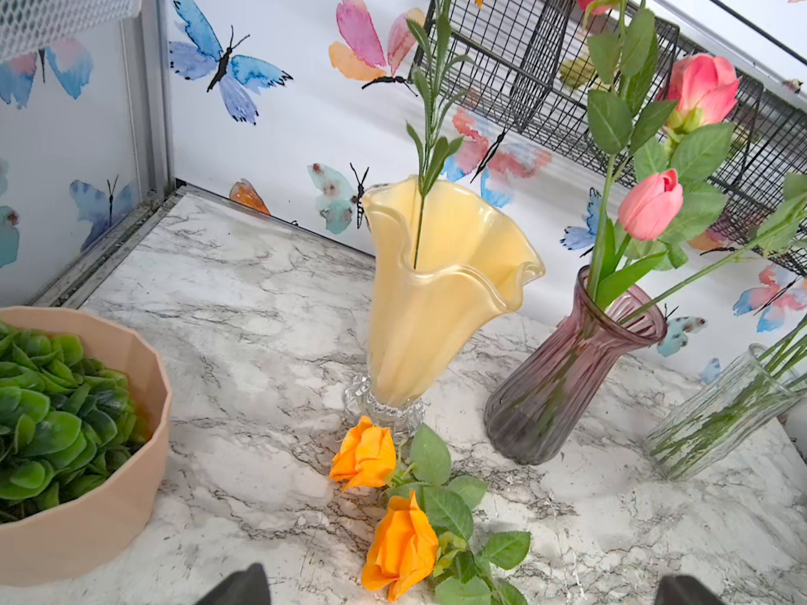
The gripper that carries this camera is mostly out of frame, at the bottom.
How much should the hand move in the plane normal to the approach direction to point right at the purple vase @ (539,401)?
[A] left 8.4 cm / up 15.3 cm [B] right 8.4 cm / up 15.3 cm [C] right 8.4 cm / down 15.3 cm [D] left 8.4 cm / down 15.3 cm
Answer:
C
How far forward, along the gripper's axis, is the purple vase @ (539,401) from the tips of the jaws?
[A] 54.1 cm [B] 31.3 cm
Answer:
B
